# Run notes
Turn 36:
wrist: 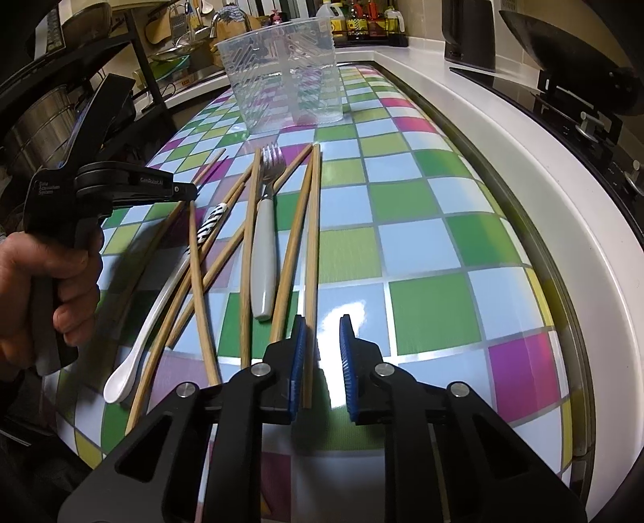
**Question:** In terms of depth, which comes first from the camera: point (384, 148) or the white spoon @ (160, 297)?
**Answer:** The white spoon @ (160, 297)

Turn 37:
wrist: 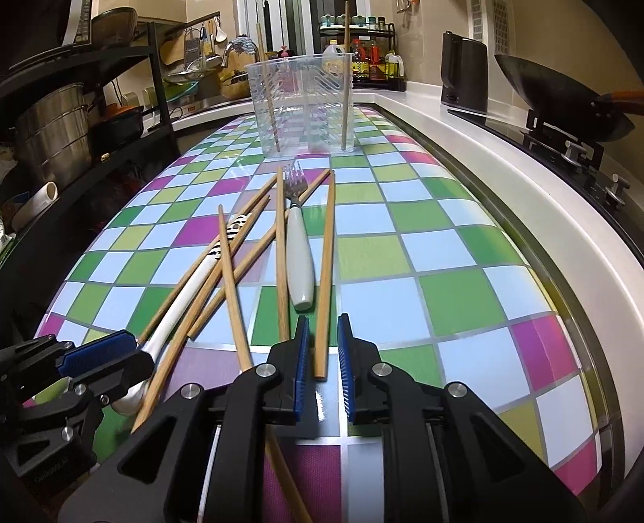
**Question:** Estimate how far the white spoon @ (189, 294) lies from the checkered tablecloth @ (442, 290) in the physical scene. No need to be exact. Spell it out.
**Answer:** Seventeen centimetres

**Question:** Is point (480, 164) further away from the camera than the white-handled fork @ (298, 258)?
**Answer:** Yes

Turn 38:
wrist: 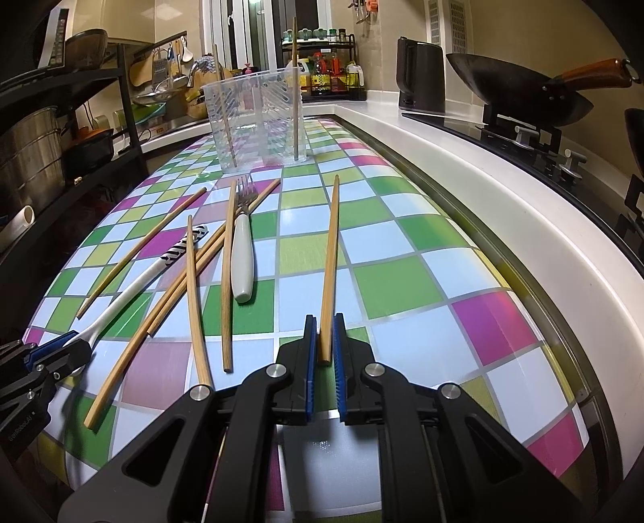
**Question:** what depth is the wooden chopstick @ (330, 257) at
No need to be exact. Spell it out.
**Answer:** Seventeen centimetres

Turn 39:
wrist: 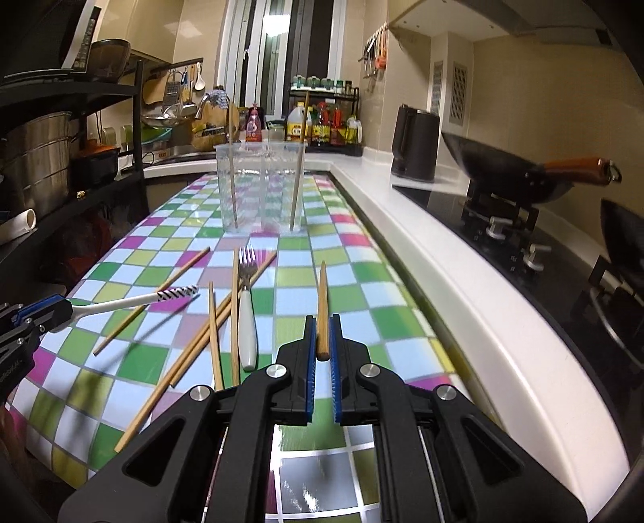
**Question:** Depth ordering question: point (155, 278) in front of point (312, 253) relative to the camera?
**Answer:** Yes

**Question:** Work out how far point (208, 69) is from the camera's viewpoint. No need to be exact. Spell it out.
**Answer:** One hundred four centimetres

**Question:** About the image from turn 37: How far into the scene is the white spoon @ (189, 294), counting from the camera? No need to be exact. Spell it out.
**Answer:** Fifteen centimetres

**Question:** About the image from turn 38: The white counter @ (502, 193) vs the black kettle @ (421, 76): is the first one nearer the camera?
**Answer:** Yes

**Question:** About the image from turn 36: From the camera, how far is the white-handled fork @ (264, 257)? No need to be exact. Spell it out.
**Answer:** Sixteen centimetres

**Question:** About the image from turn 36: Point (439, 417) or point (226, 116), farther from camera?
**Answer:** Point (226, 116)

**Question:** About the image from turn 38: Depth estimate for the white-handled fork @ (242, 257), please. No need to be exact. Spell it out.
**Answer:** Seventeen centimetres

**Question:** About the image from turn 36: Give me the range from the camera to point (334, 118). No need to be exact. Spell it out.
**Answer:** Thirty centimetres

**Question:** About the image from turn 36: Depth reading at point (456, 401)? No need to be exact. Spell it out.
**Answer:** Six centimetres

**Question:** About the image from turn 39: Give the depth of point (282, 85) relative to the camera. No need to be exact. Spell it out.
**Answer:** One hundred twenty-five centimetres

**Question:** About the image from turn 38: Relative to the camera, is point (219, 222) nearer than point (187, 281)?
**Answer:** No

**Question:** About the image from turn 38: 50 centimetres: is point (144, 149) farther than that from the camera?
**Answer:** Yes

